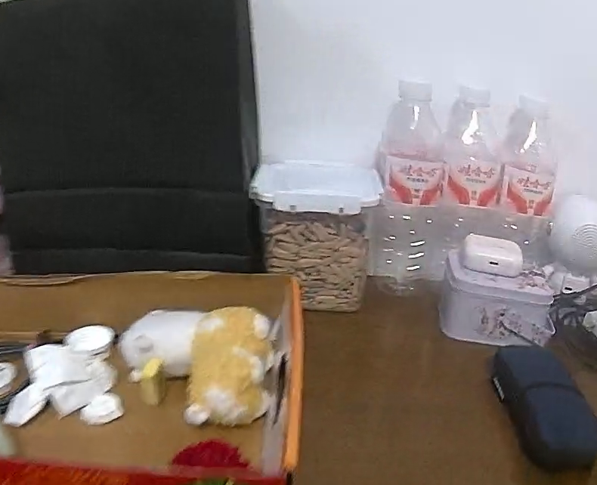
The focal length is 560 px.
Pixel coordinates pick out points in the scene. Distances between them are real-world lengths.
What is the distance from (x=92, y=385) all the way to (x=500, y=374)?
0.333 meters

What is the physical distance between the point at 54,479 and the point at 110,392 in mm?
155

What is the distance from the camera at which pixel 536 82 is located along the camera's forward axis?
1.768 ft

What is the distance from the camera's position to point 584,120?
0.547 metres

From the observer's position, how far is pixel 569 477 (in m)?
0.355

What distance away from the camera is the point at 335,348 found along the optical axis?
1.605ft

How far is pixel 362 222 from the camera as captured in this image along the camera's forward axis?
510 mm

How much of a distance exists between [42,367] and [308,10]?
16.29 inches

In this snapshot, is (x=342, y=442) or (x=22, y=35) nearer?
(x=342, y=442)

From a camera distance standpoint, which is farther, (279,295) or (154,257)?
(154,257)

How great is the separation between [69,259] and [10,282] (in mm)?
76

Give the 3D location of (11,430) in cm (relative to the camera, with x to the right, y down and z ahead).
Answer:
(-21.3, 13.5, 36.3)

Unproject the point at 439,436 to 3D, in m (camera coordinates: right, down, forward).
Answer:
(0.108, 0.137, 0.392)

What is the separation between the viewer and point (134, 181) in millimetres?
498

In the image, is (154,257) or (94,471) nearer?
(94,471)

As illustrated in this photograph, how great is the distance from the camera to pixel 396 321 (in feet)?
1.771

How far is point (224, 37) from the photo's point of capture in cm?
43.9
